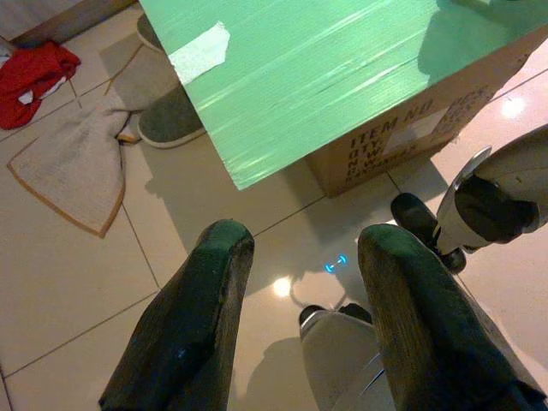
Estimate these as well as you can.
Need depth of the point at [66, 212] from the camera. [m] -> 0.788 m.
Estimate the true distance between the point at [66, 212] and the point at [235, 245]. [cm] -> 85.1 cm.
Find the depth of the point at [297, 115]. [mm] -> 237 mm.
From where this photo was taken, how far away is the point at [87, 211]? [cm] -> 78.3 cm.
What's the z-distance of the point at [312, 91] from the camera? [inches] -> 9.4 in.
